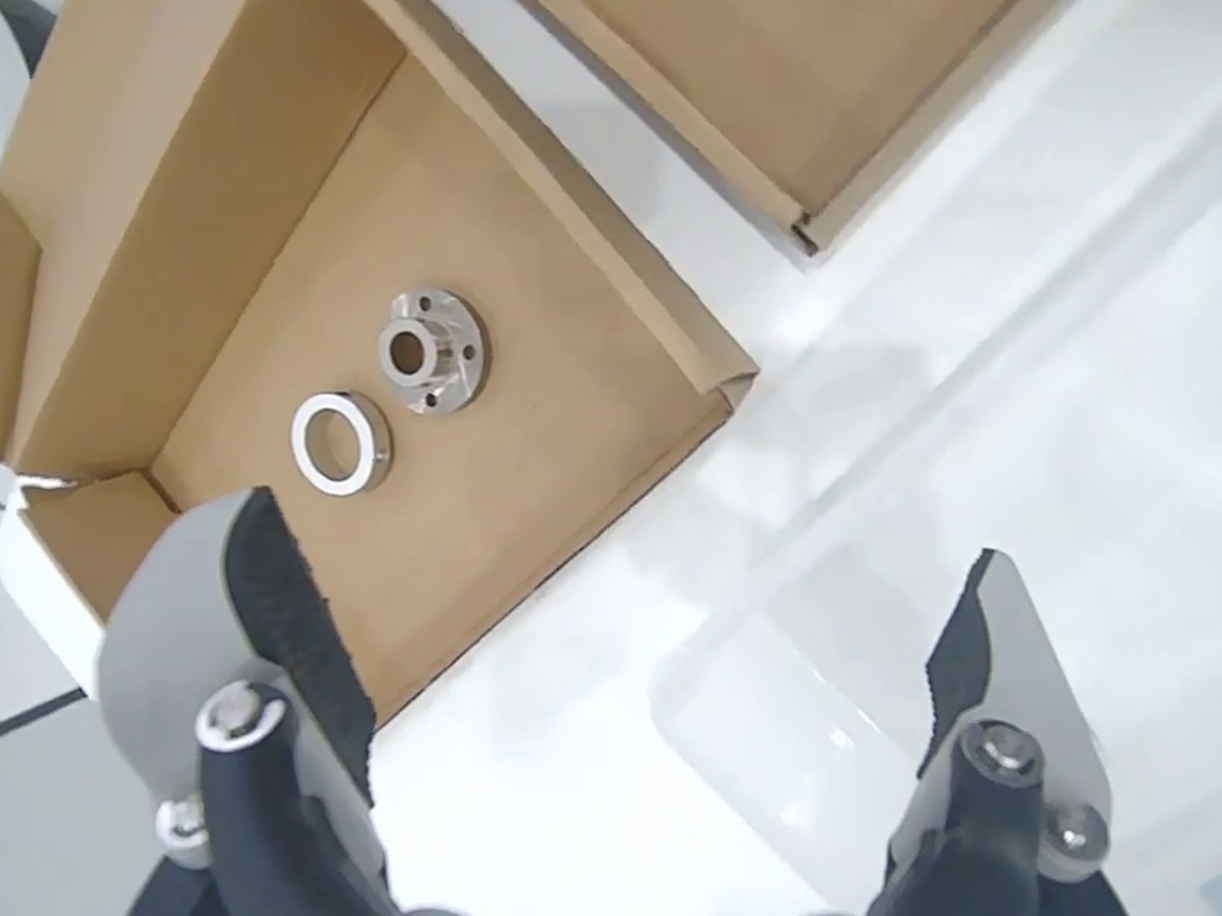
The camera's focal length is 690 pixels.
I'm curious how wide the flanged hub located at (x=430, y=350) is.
4.8 cm
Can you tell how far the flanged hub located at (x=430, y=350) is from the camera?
29.0 cm
